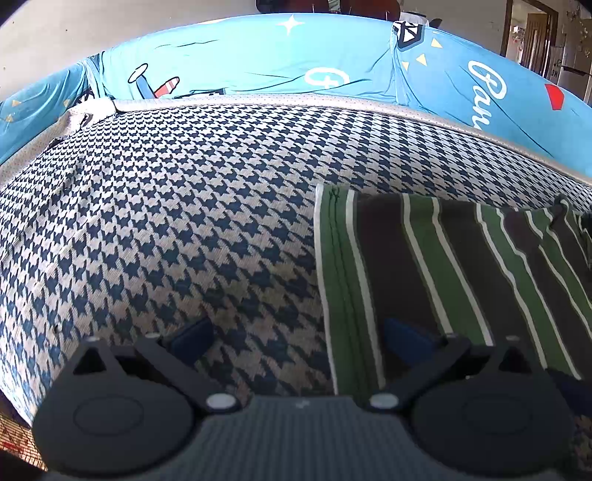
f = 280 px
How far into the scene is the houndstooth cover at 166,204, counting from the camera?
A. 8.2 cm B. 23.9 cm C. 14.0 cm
B
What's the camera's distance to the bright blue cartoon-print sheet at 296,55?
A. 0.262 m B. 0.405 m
B
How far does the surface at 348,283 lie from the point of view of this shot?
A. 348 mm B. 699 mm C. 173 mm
C
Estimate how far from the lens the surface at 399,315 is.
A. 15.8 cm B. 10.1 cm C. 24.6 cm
A
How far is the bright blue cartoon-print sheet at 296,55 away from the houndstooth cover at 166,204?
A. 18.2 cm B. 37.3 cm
B
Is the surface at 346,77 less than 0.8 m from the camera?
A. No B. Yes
B
